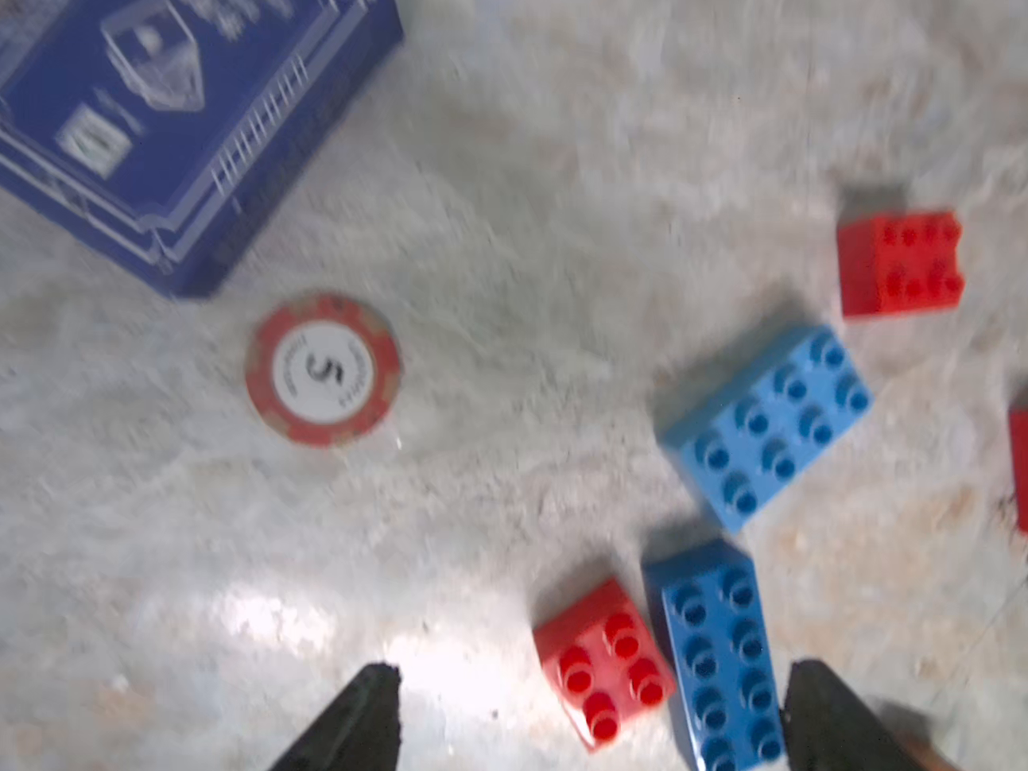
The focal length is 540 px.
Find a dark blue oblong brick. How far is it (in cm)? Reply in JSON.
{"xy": [723, 660], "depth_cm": 16.9}
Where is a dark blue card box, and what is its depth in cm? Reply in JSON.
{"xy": [160, 80], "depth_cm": 12.4}
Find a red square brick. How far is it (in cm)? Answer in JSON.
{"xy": [603, 663], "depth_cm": 15.7}
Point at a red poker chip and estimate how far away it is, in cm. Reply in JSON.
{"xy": [323, 367], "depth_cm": 15.2}
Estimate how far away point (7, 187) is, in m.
0.117
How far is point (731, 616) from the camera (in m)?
0.170
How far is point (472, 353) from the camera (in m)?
0.164
